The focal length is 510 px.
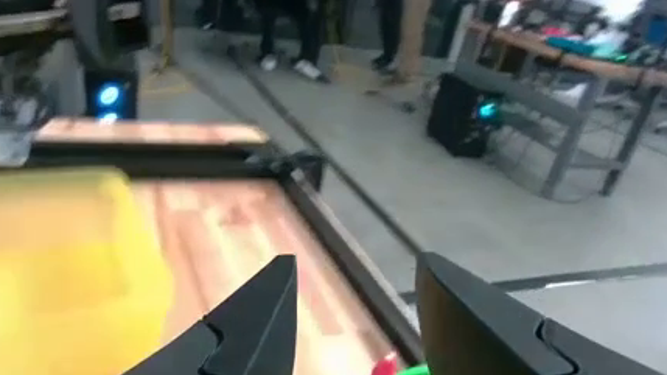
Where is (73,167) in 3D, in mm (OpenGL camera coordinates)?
(-285, 22, -544)

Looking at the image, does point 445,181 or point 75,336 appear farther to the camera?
point 445,181

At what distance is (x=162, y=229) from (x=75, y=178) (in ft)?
0.323

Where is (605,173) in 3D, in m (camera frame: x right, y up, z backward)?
(1.931, 0.099, -3.622)

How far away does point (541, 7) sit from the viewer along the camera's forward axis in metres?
3.677

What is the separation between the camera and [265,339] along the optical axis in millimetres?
69

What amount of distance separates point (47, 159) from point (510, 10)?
359.6 centimetres

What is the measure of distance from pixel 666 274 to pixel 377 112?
2300 mm

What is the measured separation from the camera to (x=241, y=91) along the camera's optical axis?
376.0 cm

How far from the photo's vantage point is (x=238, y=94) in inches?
143.89

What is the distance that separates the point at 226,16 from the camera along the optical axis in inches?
172.64

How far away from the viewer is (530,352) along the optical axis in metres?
0.065

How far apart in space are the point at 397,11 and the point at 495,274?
2876 mm

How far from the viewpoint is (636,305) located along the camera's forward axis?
2.231 meters

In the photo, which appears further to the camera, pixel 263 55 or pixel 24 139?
pixel 263 55

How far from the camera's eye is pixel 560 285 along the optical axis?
2.266 meters

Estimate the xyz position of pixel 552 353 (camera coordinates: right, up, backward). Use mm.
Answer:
(28, -21, -64)

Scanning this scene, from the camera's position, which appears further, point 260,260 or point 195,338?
point 260,260

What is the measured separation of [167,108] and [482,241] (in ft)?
6.554

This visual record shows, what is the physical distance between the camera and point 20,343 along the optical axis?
0.278 meters

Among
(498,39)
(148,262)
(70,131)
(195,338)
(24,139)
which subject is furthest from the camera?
(498,39)

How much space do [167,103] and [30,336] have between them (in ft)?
10.005

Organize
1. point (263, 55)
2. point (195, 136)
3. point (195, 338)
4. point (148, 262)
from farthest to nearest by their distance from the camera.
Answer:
point (263, 55) > point (195, 136) > point (148, 262) > point (195, 338)
